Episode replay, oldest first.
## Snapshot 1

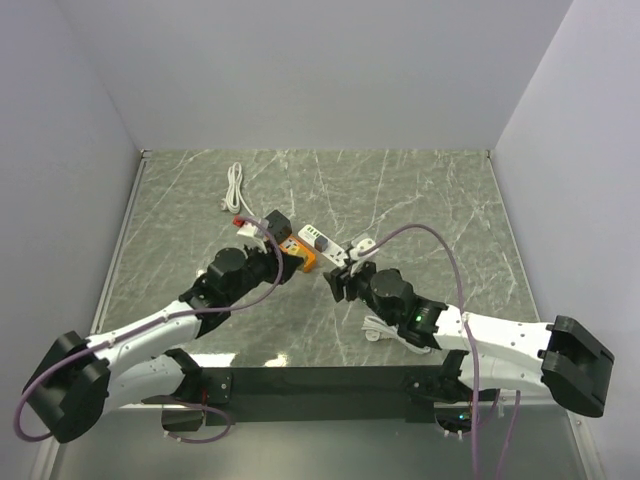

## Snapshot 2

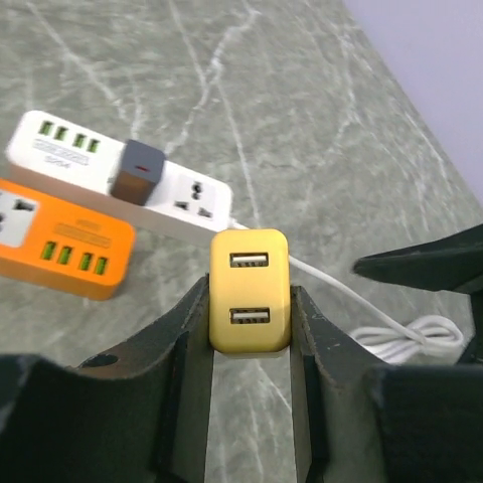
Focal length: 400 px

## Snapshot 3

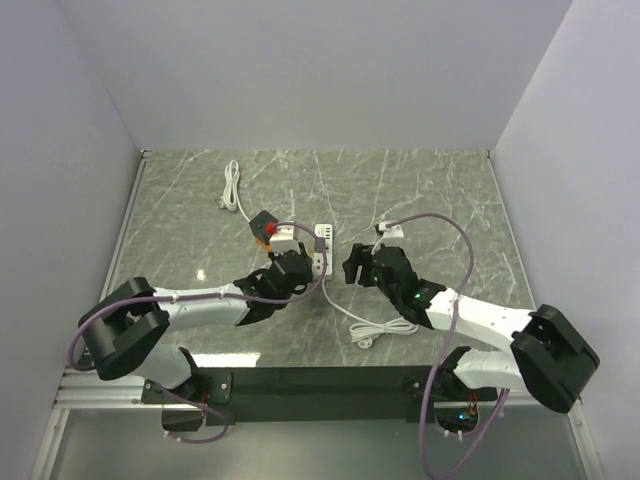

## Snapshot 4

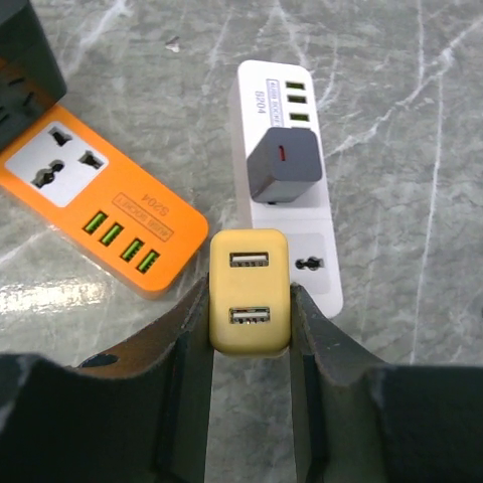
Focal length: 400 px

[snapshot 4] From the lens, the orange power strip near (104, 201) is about 19.3 cm away.
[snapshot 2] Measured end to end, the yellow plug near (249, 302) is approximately 4.0 cm.
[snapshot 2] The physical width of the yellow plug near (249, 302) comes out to 2.6 cm.
